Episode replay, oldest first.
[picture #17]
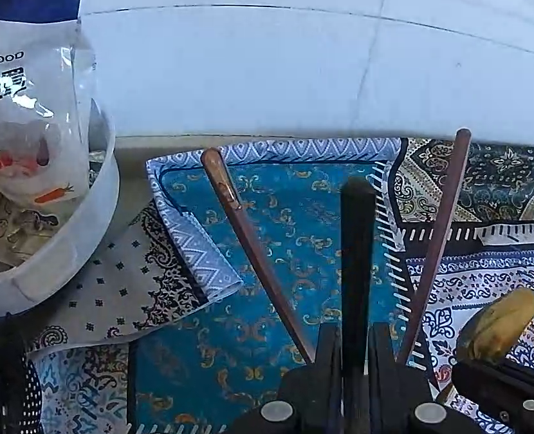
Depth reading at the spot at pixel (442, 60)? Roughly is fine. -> 0.29 m.
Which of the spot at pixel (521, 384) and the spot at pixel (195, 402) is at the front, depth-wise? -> The spot at pixel (521, 384).
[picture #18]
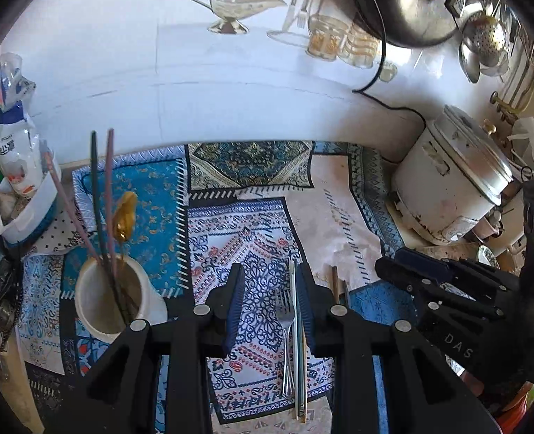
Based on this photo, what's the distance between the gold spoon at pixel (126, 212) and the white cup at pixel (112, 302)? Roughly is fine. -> 0.12 m.
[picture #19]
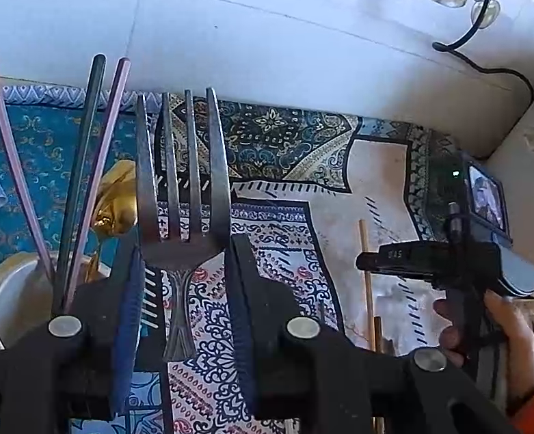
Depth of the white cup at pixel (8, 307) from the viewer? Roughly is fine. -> 0.21 m.
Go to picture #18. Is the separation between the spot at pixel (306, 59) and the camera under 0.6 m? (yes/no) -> Yes.
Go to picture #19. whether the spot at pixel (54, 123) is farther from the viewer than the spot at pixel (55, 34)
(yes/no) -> Yes.
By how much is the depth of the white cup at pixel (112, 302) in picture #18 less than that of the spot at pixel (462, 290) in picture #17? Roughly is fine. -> 0.12 m.
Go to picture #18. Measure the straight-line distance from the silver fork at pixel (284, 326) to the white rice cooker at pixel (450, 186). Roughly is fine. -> 0.39 m.
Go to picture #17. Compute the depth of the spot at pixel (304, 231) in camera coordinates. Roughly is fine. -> 0.35 m.
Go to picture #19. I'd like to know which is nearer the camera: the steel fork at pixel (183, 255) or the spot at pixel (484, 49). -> The steel fork at pixel (183, 255).
